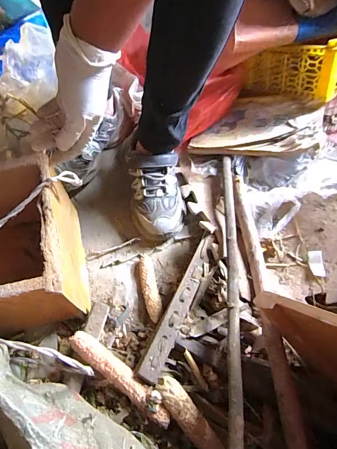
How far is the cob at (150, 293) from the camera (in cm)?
57.7
